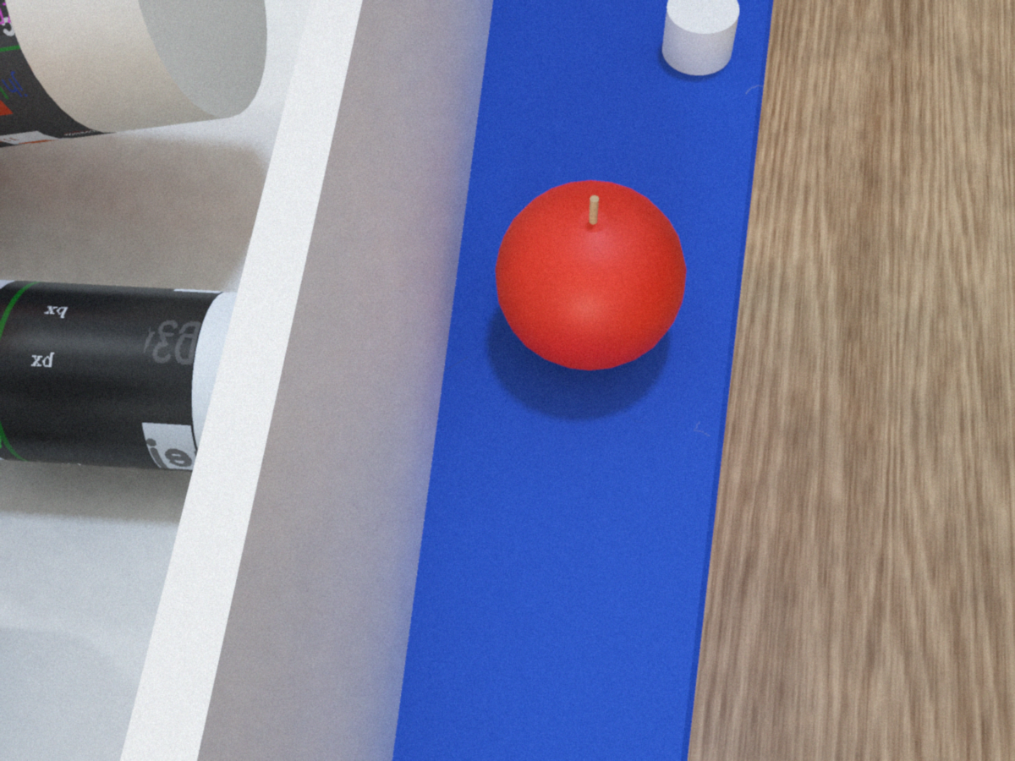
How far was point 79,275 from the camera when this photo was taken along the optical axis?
394mm

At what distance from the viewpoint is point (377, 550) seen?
26.8 cm

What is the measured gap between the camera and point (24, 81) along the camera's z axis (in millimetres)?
320

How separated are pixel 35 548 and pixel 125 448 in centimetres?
5.1

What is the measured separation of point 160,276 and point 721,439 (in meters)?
0.20

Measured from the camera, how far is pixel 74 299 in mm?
324

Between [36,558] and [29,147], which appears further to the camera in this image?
[29,147]

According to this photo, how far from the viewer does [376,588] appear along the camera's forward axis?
0.886 feet

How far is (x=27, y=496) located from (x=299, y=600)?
19.3 centimetres

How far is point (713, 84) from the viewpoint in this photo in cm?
43.4

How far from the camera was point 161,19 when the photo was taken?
0.31 meters

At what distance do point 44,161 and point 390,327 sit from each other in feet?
0.73

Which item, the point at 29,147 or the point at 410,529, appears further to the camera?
the point at 29,147

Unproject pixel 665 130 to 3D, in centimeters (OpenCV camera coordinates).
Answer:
(5.9, -9.4, 42.3)

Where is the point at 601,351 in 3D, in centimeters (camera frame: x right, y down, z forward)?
(2.8, -0.9, 33.9)

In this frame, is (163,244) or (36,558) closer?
(36,558)

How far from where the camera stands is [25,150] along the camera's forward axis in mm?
424
